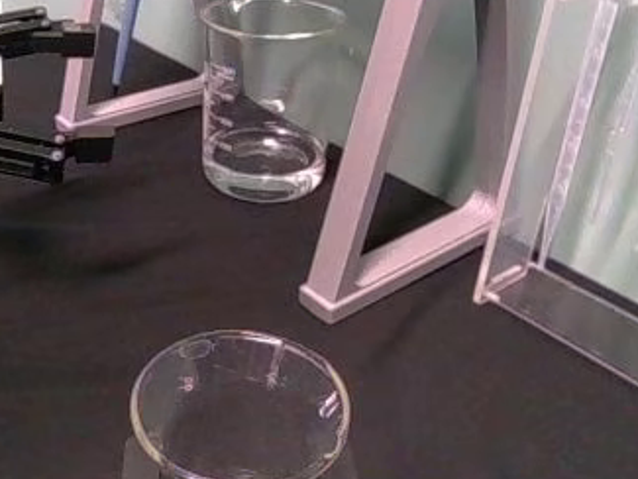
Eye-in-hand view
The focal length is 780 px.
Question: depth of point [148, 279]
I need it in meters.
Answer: roughly 0.43 m

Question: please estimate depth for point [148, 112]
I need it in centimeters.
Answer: roughly 61 cm

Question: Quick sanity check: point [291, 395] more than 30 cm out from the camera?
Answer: no

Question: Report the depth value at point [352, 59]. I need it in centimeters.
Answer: roughly 57 cm

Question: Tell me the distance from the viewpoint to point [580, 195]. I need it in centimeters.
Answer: roughly 46 cm

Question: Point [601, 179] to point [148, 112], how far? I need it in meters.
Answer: roughly 0.34 m

